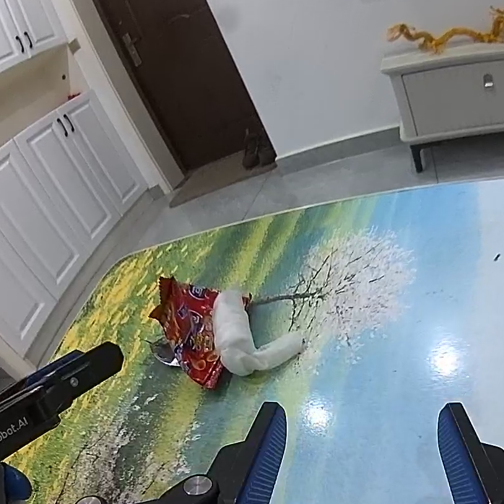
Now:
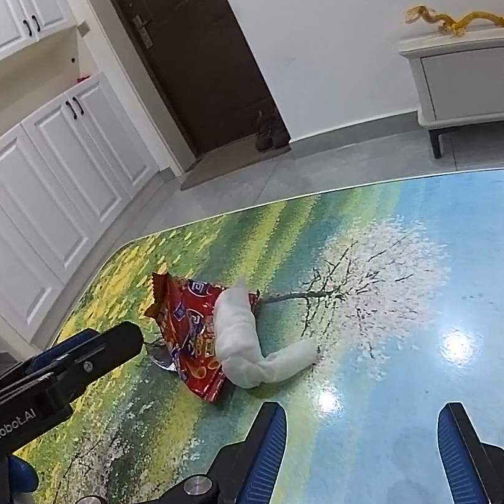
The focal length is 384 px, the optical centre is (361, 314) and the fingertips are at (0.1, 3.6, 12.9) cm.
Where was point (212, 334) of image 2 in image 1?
[211, 331]
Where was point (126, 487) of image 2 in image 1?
[133, 470]
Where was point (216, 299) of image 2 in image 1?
[214, 301]
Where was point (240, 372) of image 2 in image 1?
[236, 361]
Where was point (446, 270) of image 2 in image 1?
[413, 271]
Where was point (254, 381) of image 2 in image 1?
[249, 369]
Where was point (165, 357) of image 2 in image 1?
[167, 354]
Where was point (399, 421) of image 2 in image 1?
[372, 397]
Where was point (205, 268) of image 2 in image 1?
[201, 276]
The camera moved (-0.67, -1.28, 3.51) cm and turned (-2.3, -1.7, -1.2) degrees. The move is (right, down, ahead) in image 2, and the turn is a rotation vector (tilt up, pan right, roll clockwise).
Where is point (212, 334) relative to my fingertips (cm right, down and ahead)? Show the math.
In image 1: (211, 331)
Lens distortion: small
Without the rotation = (211, 331) rotated by (2.3, 1.7, 1.2) degrees = (224, 312)
Shift in y = 312 - 334 = -22 px
Pixels from centre = 312 - 314 = -2 px
Depth = (focal length · move down - pixels from centre · move ahead) / shift = (384 · (-1.28) - (-2) · 3.51) / (-22) = (-491.52 - (-7.02)) / (-22) = -484.5 / (-22) = 22.0 cm
Right of the camera ≈ -9.0 cm
Down from the camera ≈ 1.2 cm
From the fingertips = (right, down, depth) - fingertips = (-9.0, 1.2, 22.0) - (0.1, 3.6, 12.9) = (-9.1, -2.4, 9.1) cm
Would the fingertips close on that exact spot? no
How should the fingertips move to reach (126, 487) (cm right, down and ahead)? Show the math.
In image 1: (133, 470)
Lens distortion: too large to triangulate
Depth by eye ≈ 19.1 cm
Right of the camera ≈ -14.9 cm
Down from the camera ≈ 11.0 cm
From the fingertips = (right, down, depth) - fingertips = (-14.9, 11.0, 19.1) - (0.1, 3.6, 12.9) = (-15.0, 7.4, 6.2) cm
Would the fingertips close on that exact spot? no
